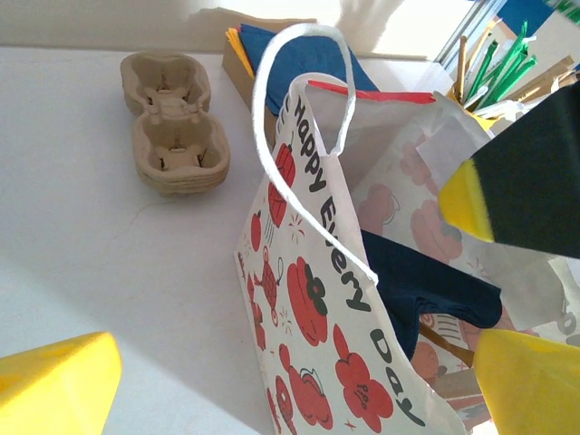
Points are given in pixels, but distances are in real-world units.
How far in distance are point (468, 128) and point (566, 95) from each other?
146mm

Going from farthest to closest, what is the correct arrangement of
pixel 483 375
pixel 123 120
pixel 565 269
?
pixel 123 120 → pixel 565 269 → pixel 483 375

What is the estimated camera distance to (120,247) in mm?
396

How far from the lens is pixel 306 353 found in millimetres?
239

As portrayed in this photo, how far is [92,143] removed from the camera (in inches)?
17.94

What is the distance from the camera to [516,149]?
0.422ft

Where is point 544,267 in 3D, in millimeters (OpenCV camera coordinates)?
(151, 30, 211)

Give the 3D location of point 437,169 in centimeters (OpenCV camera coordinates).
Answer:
(11.4, -3.7, 27.7)

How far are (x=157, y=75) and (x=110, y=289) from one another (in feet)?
0.955

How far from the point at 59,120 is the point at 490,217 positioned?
1.683 ft

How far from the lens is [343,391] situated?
20.2cm

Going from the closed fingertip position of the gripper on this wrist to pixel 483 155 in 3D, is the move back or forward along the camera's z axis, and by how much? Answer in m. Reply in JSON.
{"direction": "forward", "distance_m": 0.045}

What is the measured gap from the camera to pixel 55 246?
0.376 metres

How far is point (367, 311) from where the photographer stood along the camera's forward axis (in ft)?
0.544

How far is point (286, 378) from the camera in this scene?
284 millimetres

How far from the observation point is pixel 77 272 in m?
0.369

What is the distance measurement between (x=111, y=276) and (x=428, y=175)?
329mm

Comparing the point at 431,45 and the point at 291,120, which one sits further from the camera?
the point at 431,45

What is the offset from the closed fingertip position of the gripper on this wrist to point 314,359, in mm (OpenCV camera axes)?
(14, 57, 135)

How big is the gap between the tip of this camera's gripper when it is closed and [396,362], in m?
0.078

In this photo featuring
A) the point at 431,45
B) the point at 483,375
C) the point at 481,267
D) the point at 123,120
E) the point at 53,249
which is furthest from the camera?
the point at 431,45

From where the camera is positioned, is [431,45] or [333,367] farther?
[431,45]

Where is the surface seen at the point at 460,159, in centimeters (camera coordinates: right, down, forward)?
(12.4, -4.2, 25.9)

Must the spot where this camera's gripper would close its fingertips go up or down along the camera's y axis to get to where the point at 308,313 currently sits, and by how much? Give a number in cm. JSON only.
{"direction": "down", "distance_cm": 2.6}

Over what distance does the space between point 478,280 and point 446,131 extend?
0.365ft

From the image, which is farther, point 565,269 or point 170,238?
point 170,238

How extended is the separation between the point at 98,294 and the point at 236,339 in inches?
5.91
